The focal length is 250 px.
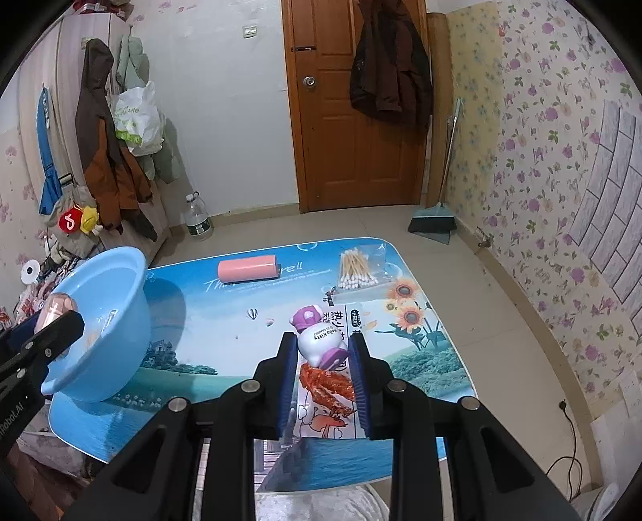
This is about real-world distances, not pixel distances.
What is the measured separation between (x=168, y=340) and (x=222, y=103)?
1.435 metres

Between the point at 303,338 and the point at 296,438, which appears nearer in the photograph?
the point at 303,338

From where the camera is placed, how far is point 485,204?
1.089 meters

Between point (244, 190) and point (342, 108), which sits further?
point (244, 190)

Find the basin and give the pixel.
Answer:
(104,321)

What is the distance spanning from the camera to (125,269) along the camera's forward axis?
0.915 feet

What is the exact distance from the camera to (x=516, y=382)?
2.148 feet

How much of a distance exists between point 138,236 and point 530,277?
205.0 cm

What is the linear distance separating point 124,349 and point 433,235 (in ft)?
4.994

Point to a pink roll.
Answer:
(248, 271)

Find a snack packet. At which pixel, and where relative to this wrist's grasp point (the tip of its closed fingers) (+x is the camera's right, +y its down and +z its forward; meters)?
(333,397), offset (0.009, 0.073, 0.071)

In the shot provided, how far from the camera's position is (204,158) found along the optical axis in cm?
131.2

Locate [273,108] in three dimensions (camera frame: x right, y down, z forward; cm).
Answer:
(-28.4, -98.3, 119.1)

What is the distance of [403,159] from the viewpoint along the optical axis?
4.843ft

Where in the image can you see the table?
(209, 321)

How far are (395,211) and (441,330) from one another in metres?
1.523

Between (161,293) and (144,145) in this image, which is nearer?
(161,293)

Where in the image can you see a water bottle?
(198, 223)

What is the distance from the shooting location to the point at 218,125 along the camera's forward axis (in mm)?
1190

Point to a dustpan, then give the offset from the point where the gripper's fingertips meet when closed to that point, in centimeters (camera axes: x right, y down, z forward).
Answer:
[431, 227], offset (66.3, -32.5, 122.8)

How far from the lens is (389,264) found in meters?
0.362

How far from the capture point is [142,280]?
0.704 ft

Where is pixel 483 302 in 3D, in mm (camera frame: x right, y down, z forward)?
(762, 130, 970)
